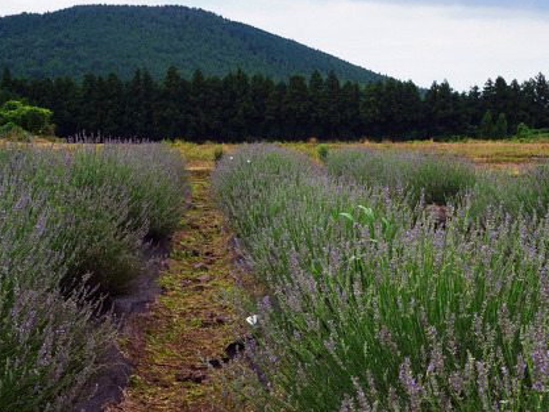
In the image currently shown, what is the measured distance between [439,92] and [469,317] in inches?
1864

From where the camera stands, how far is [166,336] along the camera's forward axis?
503 cm

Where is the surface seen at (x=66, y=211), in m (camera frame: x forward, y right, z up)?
(5.14, -1.72, -0.05)

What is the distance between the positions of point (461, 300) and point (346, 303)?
0.68 metres

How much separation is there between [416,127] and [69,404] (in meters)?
47.6

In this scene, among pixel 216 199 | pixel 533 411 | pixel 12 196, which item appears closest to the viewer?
pixel 533 411

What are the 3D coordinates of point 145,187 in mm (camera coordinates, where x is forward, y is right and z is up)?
(7347, -1536, 214)

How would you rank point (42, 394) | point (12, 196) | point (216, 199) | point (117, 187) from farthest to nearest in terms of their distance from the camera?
1. point (216, 199)
2. point (117, 187)
3. point (12, 196)
4. point (42, 394)

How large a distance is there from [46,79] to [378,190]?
49830 millimetres

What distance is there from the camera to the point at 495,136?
145 feet

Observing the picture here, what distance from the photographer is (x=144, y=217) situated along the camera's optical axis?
22.8ft

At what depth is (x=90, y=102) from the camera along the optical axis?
162 ft

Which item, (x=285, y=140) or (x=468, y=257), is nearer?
(x=468, y=257)

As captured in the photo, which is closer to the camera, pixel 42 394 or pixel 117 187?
pixel 42 394

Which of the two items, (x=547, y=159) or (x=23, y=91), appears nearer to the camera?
(x=547, y=159)

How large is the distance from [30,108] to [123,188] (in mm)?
27182

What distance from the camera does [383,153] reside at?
1286 cm

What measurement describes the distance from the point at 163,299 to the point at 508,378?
448 centimetres

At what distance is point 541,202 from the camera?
18.5ft

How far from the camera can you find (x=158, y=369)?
4394 millimetres

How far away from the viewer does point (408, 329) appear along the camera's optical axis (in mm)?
2359

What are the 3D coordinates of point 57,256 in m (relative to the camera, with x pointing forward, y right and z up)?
(3.99, -1.40, -0.33)

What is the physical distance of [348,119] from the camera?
4811 cm
